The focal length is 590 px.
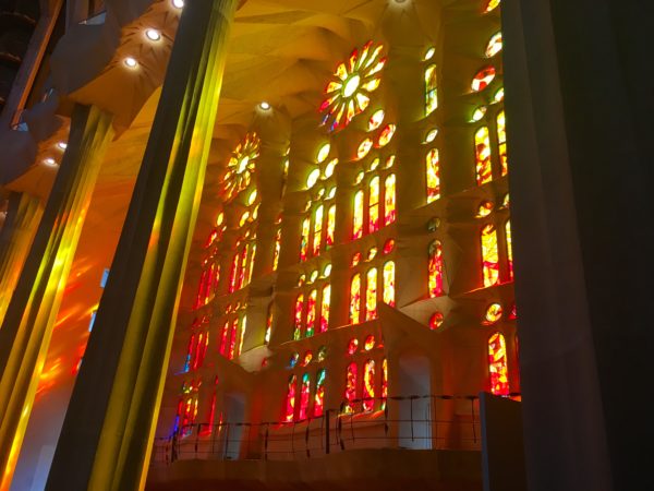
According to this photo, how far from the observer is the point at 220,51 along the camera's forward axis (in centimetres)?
838

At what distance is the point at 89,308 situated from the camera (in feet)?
60.8

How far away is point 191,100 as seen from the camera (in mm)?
7637

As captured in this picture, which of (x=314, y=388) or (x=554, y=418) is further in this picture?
(x=314, y=388)

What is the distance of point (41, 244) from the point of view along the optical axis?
1158 centimetres

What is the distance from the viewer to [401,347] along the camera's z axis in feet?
34.6

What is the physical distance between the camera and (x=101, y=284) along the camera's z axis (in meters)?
19.0

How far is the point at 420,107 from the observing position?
13.4 meters

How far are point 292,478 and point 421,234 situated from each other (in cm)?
534

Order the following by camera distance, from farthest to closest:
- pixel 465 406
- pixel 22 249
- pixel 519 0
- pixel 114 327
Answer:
pixel 22 249
pixel 465 406
pixel 114 327
pixel 519 0

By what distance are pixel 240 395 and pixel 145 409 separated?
8786 mm

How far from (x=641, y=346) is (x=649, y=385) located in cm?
13

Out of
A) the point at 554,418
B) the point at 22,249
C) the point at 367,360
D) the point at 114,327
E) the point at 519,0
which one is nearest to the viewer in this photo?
the point at 554,418

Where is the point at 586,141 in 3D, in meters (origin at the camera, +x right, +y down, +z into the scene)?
(1.05, -0.42, 2.37)

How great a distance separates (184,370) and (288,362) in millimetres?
5497

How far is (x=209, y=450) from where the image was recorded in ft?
47.8

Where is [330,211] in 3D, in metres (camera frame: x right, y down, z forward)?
(0.10, -0.90, 15.47)

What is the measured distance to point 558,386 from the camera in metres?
2.21

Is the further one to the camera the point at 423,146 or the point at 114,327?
the point at 423,146

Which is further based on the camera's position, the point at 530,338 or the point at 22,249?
the point at 22,249

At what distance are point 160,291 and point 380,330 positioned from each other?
19.5 feet

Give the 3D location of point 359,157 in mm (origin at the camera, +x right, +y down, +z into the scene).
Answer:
(821, -2240, 15023)

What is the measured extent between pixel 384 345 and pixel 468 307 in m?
1.85
